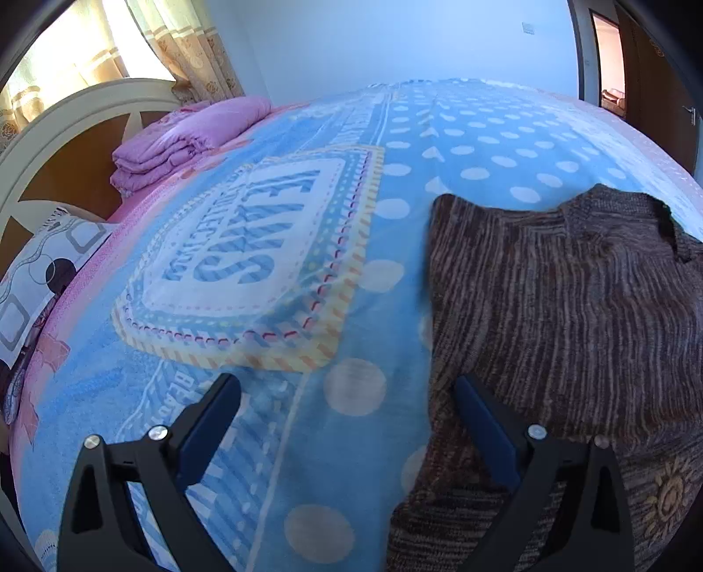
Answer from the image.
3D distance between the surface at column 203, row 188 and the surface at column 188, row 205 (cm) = 5.1
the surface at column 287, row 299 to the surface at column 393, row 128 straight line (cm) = 33.9
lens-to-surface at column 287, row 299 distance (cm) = 16.9
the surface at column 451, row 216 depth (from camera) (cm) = 16.9
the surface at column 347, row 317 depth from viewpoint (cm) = 15.0
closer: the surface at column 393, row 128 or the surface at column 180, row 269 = surface at column 180, row 269
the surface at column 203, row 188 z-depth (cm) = 38.0
